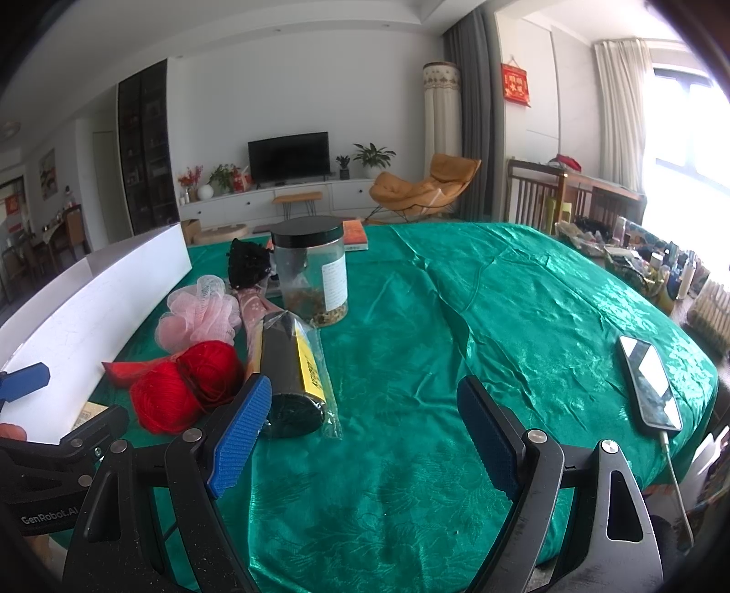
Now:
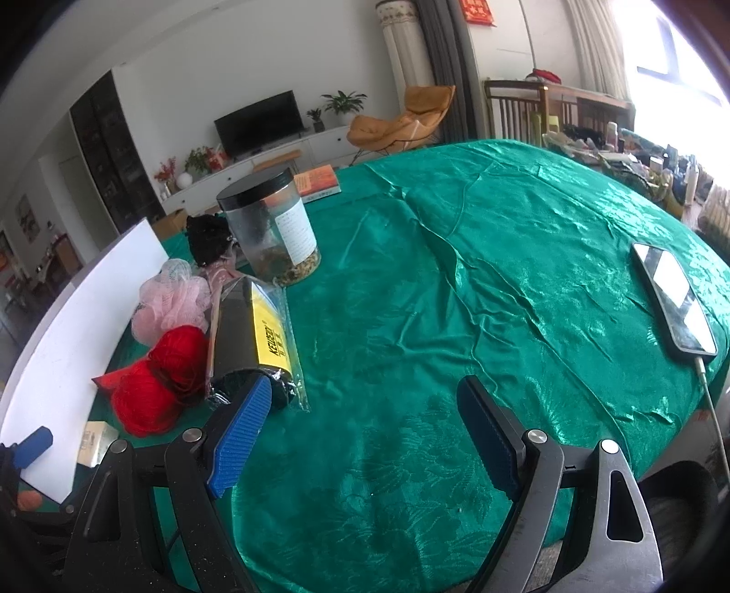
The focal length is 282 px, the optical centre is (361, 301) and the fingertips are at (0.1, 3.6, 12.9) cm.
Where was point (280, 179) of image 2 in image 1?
[333, 233]
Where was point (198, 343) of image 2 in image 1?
[232, 360]
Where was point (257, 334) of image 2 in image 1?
[302, 367]
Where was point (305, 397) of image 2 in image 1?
[339, 427]
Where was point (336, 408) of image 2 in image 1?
[356, 441]
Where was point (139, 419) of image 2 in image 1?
[160, 417]
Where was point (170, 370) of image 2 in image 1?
[201, 379]
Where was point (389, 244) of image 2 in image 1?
[410, 310]
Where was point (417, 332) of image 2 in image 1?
[431, 389]
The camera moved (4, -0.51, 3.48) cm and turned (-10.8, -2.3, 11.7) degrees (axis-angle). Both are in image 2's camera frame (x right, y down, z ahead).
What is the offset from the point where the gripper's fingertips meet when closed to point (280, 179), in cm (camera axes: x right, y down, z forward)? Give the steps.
In image 1: (333, 233)
Lens distortion: too large to triangulate
Estimated depth: about 24.1 cm
Right of the camera: about -7.6 cm
Down from the camera: about -11.5 cm
From the fingertips = (right, down, depth) - fingertips = (-7.6, -11.5, 24.1) - (0.1, 3.6, 12.9) = (-7.7, -15.1, 11.2) cm
Between the fingers? no
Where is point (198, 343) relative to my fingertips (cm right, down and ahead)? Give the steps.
In image 1: (232, 360)
Lens distortion: too large to triangulate
Estimated depth: about 20.8 cm
Right of the camera: about -13.8 cm
Down from the camera: about 3.5 cm
From the fingertips = (right, down, depth) - fingertips = (-13.8, 3.5, 20.8) - (0.1, 3.6, 12.9) = (-13.9, -0.1, 7.9) cm
Between the fingers? no
